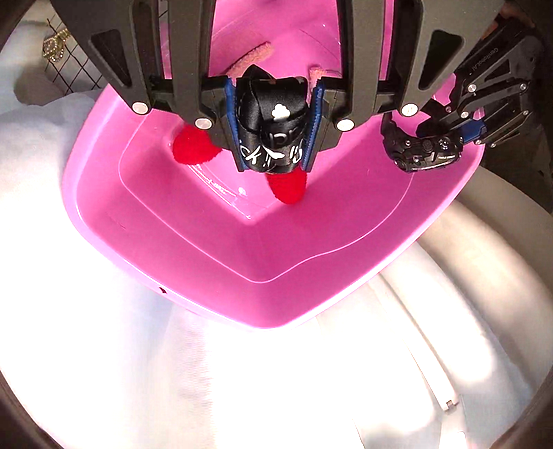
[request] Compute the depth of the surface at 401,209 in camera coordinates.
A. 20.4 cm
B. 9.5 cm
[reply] A.
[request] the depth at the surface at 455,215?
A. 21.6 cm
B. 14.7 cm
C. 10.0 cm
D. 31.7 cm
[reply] D.
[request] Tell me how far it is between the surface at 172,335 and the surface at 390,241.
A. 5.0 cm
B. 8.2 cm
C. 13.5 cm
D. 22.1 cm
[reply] D.
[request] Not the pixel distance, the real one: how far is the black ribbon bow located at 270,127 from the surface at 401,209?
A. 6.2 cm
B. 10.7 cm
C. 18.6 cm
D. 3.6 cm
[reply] C.
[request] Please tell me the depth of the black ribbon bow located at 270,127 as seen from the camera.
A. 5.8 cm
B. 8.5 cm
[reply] B.
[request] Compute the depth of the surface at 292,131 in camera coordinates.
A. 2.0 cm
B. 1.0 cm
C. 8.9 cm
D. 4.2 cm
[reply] C.
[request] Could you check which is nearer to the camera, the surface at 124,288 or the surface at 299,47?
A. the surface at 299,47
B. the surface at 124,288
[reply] B.
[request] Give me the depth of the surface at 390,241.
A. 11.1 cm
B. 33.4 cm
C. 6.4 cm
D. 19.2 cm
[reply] D.
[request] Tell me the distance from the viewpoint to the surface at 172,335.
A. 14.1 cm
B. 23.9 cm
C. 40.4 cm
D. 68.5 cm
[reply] A.
